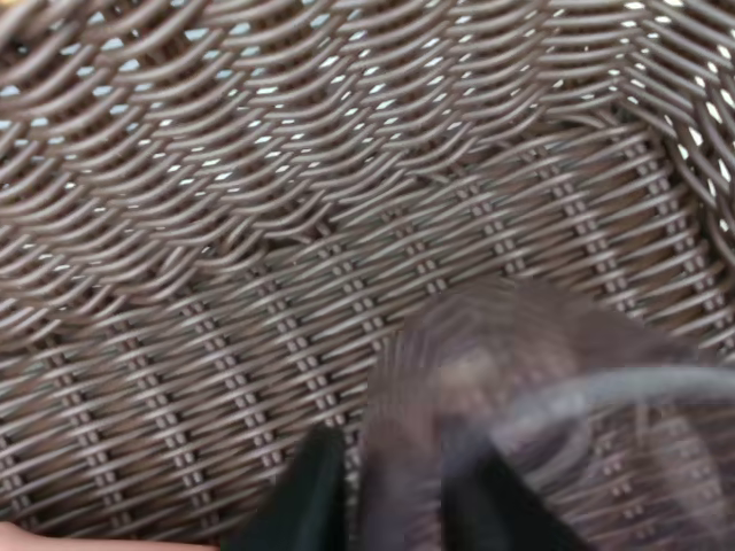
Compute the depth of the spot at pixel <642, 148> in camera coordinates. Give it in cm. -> The spot at pixel <642, 148> sits about 22.2 centimetres away.
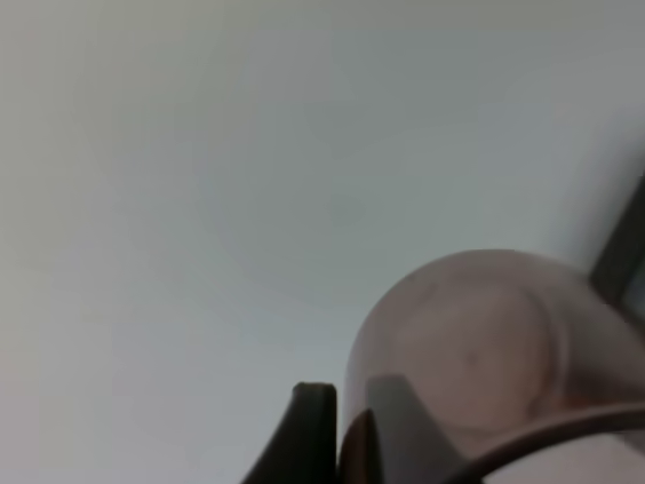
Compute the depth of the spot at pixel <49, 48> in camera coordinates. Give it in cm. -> The spot at pixel <49, 48> sits about 25.7 centimetres away.
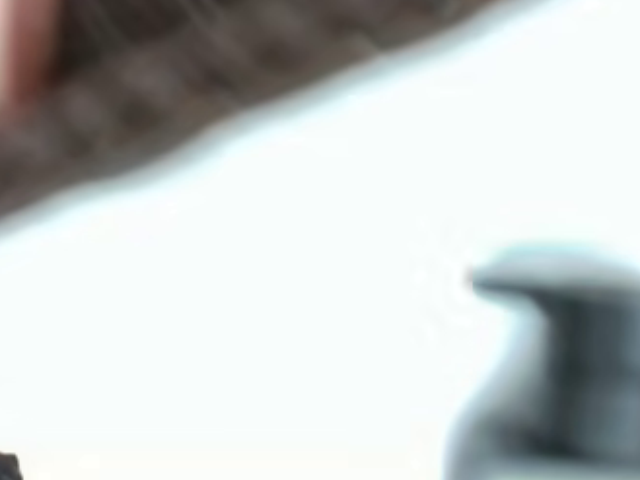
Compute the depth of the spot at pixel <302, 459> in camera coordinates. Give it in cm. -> The spot at pixel <302, 459> sits about 23.6 centimetres away.
